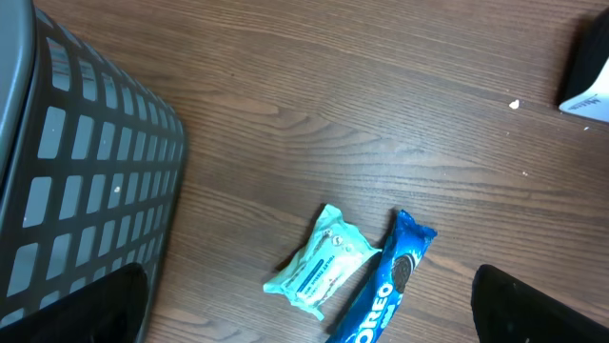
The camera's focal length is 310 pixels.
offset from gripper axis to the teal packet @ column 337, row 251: right by 3.6 centimetres, down by 16.6 centimetres
